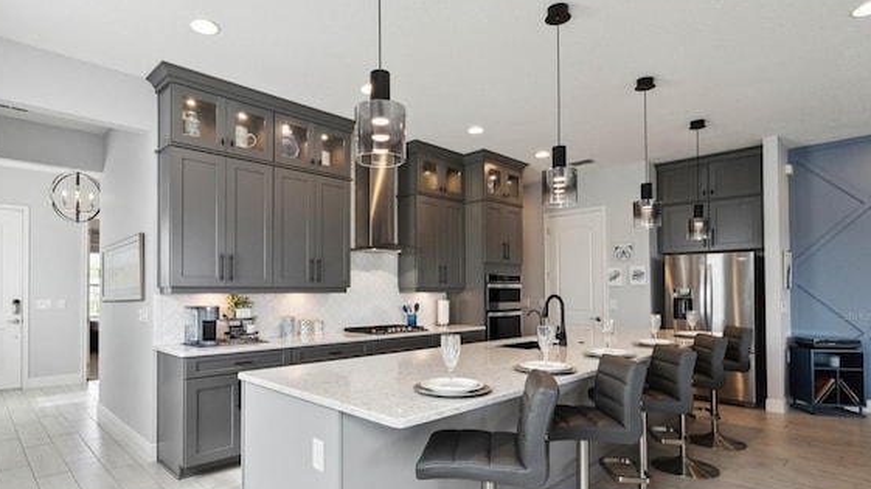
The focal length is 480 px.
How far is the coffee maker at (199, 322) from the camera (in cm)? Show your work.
Endpoints: (201, 305), (201, 343)
Actual span ≈ 29.5 cm
Span in the image = 343 - 305 = 38 px
Depth = focal length × actual span / span in the image = 480 × 29.5 / 38 = 372.6 cm
